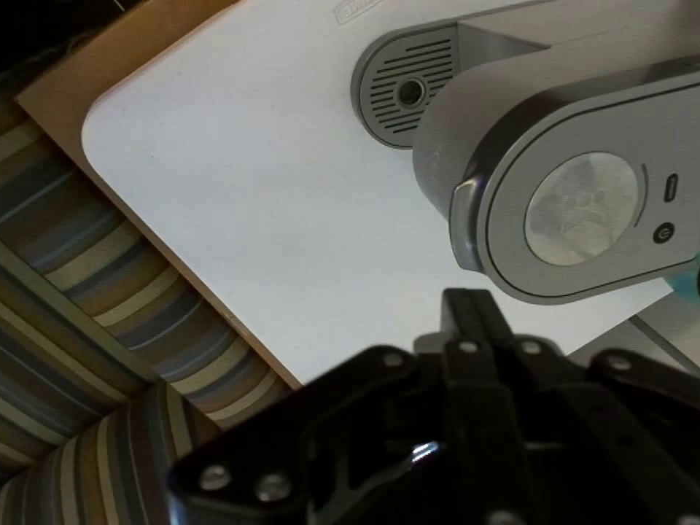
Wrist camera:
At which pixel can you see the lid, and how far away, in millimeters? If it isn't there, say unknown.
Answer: (586, 205), 260 mm
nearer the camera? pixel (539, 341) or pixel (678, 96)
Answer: pixel (539, 341)
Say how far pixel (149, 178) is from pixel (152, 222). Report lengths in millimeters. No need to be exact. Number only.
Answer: 47
